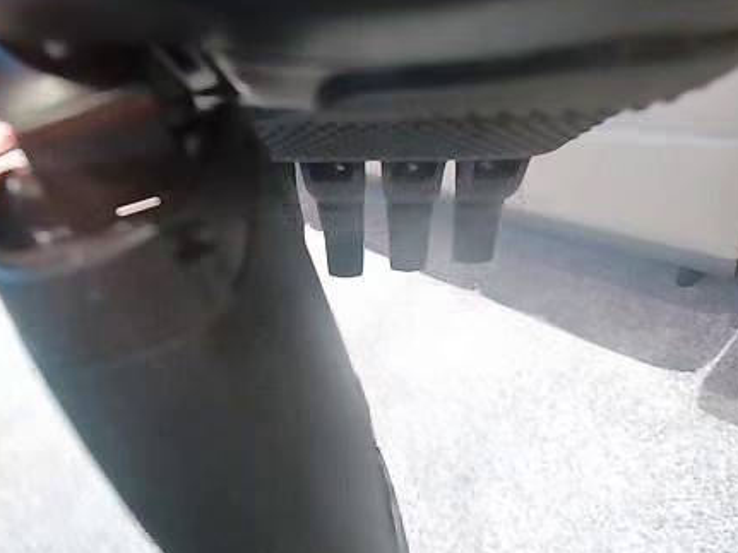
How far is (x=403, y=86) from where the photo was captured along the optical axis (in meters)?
0.059

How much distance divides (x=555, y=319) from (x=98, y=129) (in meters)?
0.699

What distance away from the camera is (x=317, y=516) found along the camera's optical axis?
0.093 meters

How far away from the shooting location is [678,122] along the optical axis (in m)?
0.522

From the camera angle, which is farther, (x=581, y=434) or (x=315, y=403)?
(x=581, y=434)

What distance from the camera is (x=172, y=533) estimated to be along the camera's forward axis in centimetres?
8.5

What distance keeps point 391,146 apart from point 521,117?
0.019 metres

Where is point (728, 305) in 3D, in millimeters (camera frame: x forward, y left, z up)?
(638, -442, -36)

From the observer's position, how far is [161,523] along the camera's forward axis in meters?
0.084

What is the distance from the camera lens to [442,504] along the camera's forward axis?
517 mm

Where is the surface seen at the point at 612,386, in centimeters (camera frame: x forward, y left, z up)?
(58.5, -27.7, -12.5)

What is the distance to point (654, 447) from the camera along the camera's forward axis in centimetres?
51.3

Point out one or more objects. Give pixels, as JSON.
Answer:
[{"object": "cream seat", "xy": [690, 166]}]

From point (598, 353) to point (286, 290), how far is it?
2.069 ft

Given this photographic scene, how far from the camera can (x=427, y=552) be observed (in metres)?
0.481

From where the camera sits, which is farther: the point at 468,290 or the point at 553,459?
the point at 468,290

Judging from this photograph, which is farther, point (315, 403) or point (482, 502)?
point (482, 502)
